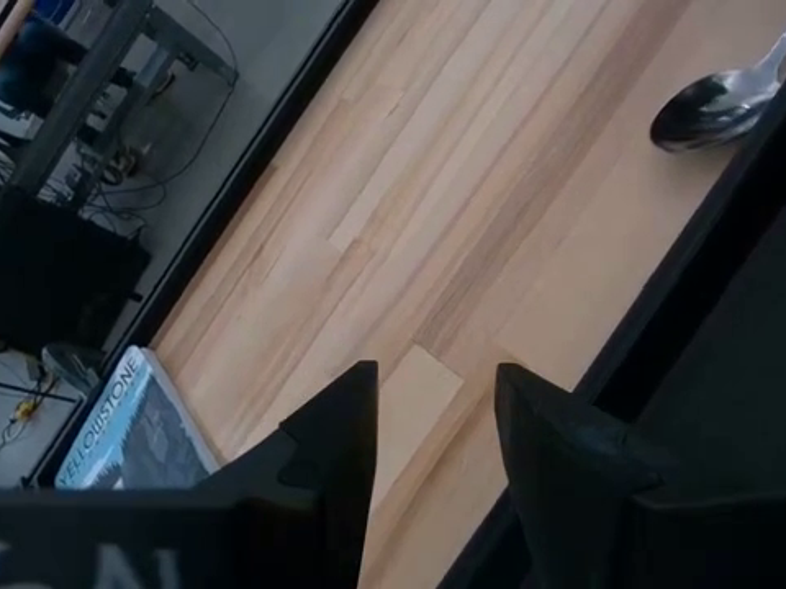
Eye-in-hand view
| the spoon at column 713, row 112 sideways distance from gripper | right by 14 centimetres |
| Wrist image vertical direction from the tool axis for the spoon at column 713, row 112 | up |
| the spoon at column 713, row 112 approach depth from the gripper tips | 17 centimetres |
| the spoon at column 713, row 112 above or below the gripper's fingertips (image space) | above |
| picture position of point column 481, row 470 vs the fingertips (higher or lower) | lower |
